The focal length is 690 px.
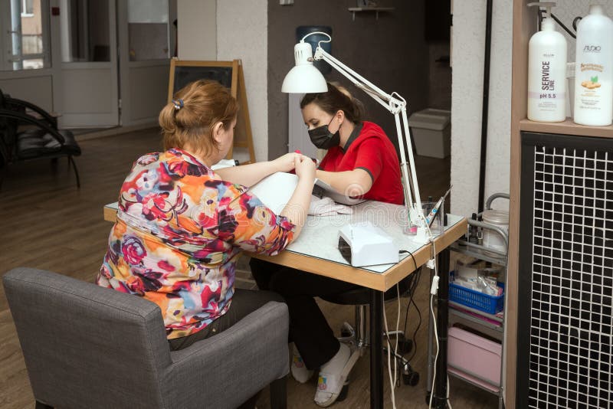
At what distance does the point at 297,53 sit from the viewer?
2.16m

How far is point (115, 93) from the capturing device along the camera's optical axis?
8711 mm

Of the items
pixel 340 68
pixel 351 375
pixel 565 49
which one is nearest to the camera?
pixel 565 49

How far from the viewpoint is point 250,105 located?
5449 mm

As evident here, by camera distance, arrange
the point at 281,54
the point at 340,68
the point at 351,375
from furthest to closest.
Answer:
the point at 281,54 → the point at 351,375 → the point at 340,68

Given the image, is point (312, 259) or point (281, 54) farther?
point (281, 54)

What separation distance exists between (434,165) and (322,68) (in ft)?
7.26

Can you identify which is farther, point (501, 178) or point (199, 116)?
point (501, 178)

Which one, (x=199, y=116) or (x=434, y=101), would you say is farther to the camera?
(x=434, y=101)

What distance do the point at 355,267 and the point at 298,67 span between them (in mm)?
659

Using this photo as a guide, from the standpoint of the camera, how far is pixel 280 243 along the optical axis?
6.64 ft

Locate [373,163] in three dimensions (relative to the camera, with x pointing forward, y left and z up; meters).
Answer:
(2.55, -0.25, 0.15)

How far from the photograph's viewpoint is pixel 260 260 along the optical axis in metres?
2.65

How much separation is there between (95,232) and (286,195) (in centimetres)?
269

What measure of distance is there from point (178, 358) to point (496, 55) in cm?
265

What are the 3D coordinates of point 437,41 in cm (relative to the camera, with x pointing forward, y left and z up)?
(809, -153, 190)

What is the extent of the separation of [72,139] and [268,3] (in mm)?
2129

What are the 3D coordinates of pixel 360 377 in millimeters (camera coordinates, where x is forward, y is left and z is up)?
(2725, -213, -680)

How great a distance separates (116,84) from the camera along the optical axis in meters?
8.68

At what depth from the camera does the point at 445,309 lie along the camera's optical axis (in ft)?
8.00

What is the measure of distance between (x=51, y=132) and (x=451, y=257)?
351 centimetres

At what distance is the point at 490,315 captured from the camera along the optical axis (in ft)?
7.79

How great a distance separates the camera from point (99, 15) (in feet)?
27.8
